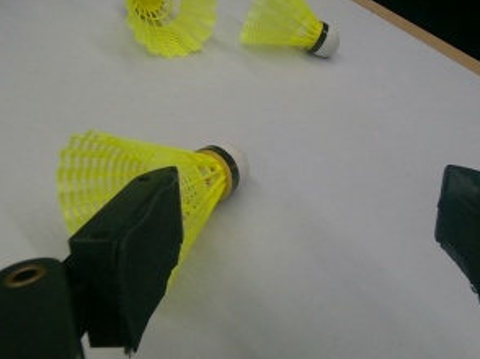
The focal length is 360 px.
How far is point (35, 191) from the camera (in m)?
0.163
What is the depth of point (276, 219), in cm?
18.5
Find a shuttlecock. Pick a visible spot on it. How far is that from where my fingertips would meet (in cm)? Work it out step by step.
Where the fingertips would meet: at (308, 183), depth ≈ 11.2 cm
Shuttlecock: at (172, 0), depth ≈ 26.2 cm
Forward = object depth - fingertip depth = 26.2 - 11.2 = 15.0 cm
Right of the fingertips ≈ -8.9 cm
Down from the fingertips ≈ -12.7 cm
Total distance = √(forward² + right² + down²) = √(15.0² + (-8.9)² + (-12.7)²) = 21.6 cm
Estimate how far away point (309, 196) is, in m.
0.201
